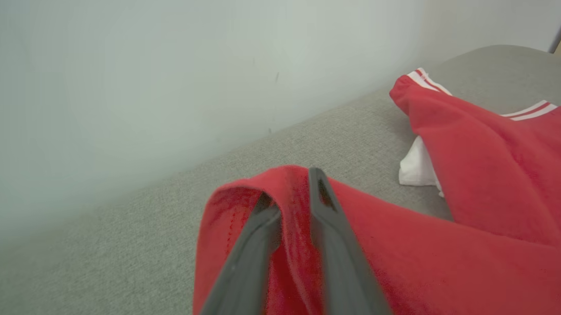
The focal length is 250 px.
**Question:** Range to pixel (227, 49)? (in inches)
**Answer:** 13.9 inches.

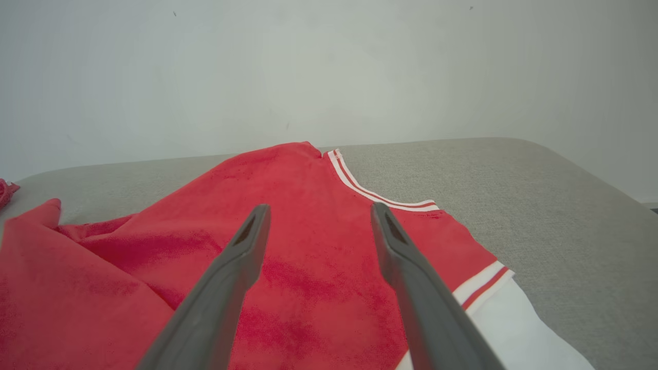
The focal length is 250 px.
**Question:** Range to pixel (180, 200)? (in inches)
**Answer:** 9.7 inches.

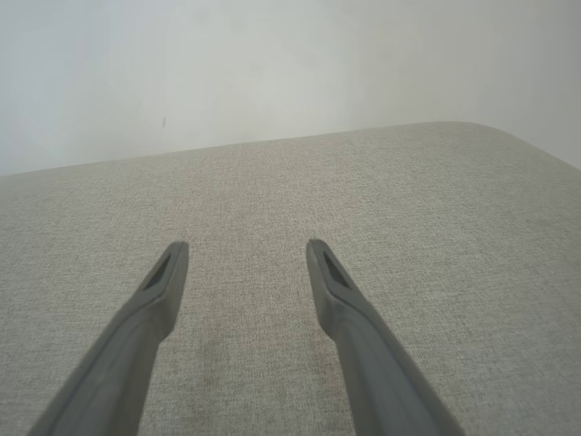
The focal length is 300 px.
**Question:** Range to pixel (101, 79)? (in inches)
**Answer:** 17.9 inches.

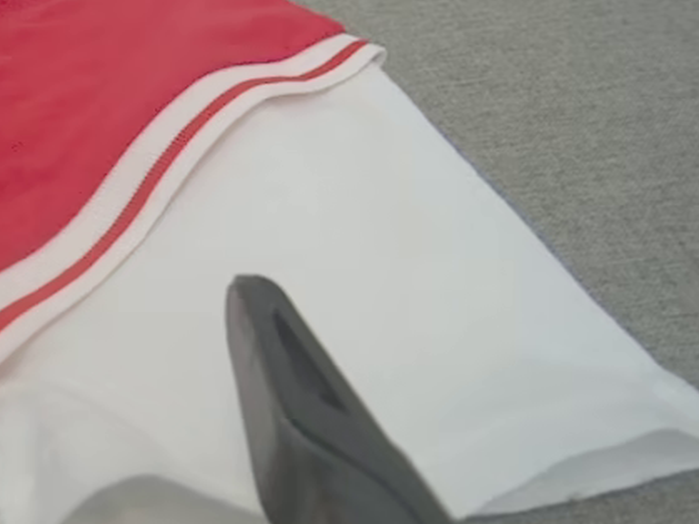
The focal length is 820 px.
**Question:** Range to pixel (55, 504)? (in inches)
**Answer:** 4.7 inches.

